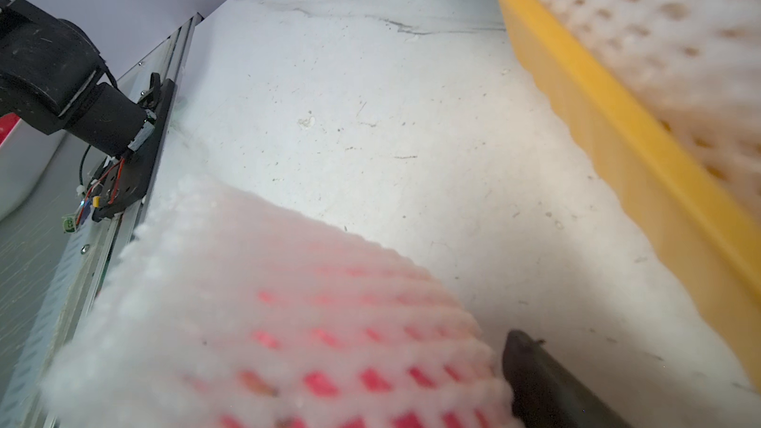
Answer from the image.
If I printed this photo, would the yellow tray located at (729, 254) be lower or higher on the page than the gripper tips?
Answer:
higher
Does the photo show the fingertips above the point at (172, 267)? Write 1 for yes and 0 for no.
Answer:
0
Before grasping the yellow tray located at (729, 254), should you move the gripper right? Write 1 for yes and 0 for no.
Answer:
1
